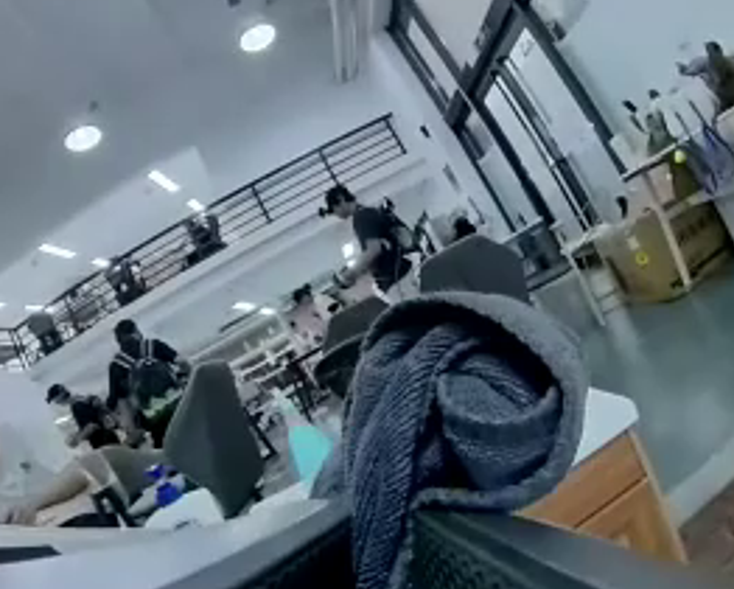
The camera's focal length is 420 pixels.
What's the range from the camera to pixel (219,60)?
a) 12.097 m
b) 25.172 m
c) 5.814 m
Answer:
c)
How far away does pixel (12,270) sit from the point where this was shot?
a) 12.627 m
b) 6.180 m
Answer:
b)
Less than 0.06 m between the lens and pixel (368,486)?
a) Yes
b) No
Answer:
b)
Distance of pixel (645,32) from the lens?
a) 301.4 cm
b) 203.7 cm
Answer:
b)
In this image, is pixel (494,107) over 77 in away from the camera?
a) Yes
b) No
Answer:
a)
